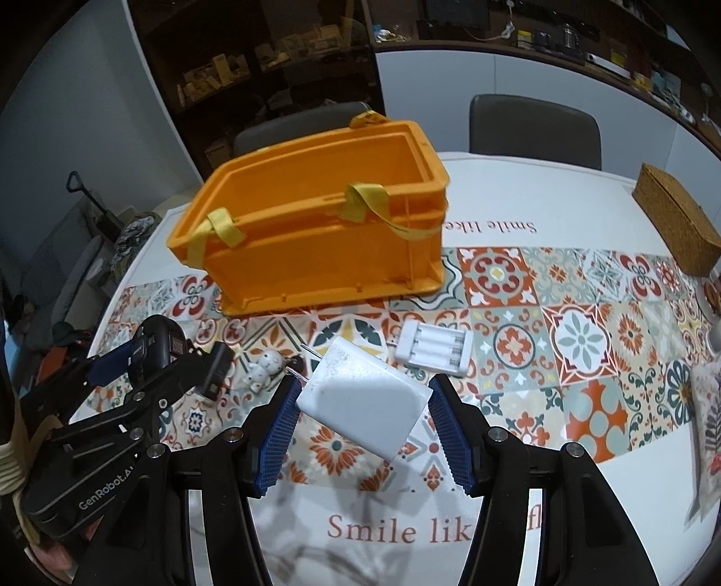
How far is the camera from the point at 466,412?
8.6cm

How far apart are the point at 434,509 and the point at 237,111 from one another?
167.7cm

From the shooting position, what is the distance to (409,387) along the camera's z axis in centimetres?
10.3

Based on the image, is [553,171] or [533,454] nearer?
[533,454]

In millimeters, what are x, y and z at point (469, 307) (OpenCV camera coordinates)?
(119, -3, 303)

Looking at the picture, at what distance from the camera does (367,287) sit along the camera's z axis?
1.055ft

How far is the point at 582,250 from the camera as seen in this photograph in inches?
12.54

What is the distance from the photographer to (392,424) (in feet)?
0.327

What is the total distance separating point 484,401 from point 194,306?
424 millimetres

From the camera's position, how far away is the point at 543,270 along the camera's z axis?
31.2 cm

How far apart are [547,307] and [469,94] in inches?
32.61

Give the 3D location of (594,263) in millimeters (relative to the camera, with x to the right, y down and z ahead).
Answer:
(338, -70, 303)

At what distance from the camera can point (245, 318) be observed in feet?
1.150

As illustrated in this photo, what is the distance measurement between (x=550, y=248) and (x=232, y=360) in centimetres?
46.0

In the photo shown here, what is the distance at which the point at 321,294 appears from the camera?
1.076ft

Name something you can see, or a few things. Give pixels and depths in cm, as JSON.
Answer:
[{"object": "white power adapter", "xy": [365, 397], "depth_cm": 10.3}, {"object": "small white figurine", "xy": [262, 370], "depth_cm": 28.0}, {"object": "orange crate", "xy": [316, 235], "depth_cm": 24.0}]

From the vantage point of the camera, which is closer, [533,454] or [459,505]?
[533,454]

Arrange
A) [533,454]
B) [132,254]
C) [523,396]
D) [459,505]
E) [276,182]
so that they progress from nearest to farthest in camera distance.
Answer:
[533,454] < [459,505] < [523,396] < [276,182] < [132,254]
